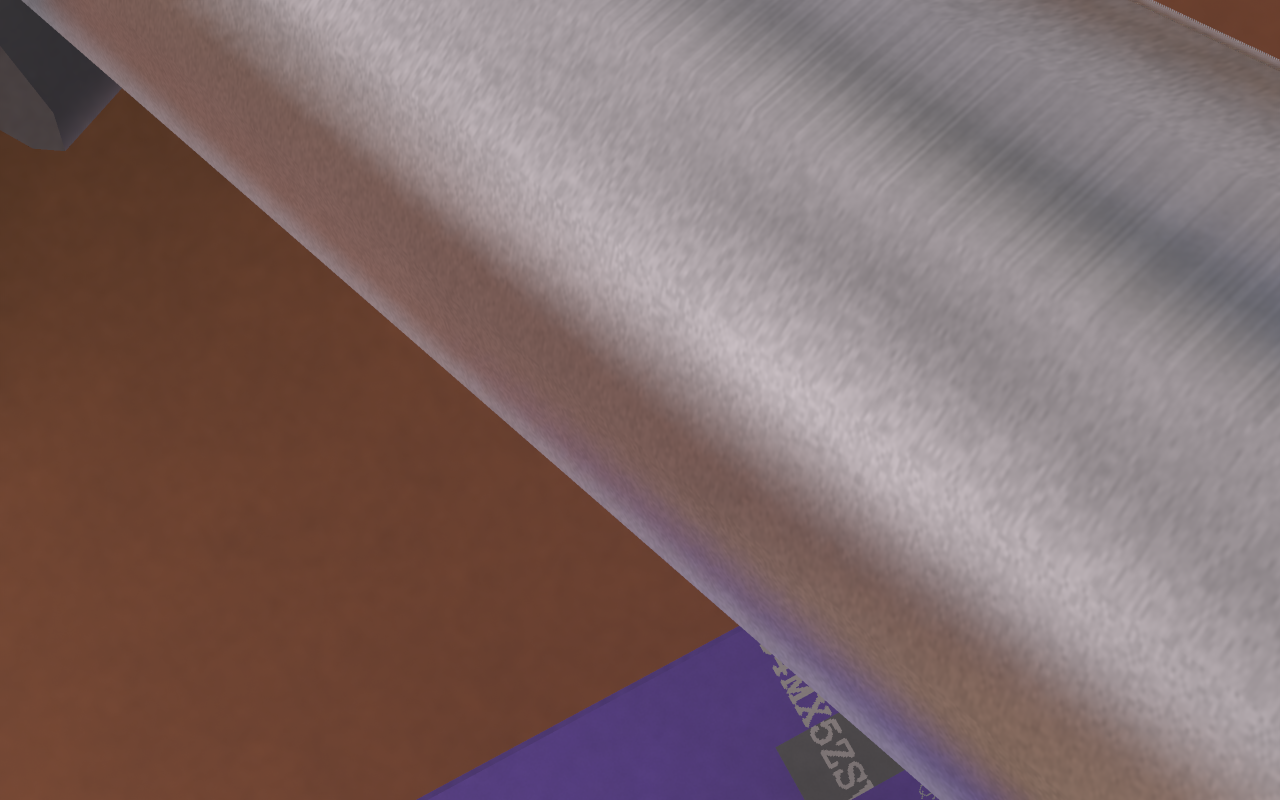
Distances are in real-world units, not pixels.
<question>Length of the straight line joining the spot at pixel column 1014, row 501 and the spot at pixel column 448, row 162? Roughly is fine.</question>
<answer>Around 9 cm</answer>
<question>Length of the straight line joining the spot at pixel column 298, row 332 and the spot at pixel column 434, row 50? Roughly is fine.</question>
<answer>Around 132 cm</answer>
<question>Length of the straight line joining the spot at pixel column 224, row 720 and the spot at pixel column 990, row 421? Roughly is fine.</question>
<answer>Around 133 cm</answer>
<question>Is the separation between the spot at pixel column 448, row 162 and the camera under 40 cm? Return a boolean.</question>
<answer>True</answer>
